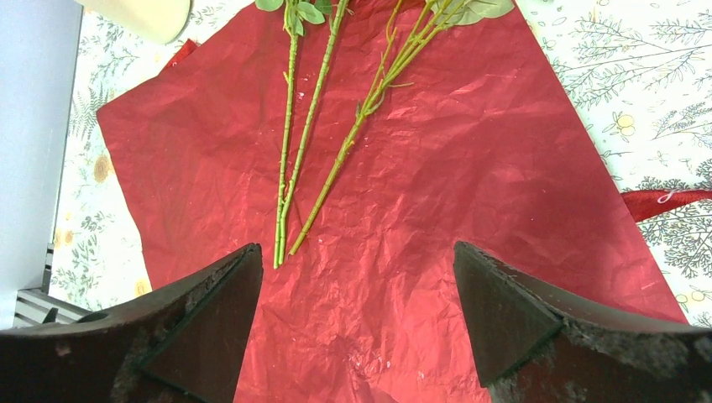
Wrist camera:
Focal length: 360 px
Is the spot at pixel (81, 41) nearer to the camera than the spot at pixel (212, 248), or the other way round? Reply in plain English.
It's the spot at pixel (212, 248).
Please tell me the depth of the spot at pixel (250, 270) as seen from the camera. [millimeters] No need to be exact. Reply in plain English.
It's about 132 mm away.
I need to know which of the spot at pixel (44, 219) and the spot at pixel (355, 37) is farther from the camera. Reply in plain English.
It would be the spot at pixel (44, 219).
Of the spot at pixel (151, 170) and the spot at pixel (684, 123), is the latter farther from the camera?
No.
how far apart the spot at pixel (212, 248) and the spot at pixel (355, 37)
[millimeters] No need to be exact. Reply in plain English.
About 298 mm apart.
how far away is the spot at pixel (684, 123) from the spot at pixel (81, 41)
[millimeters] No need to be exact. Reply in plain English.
I'd say 857 mm.
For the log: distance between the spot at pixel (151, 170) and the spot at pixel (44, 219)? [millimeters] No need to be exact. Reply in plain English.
It's about 397 mm.
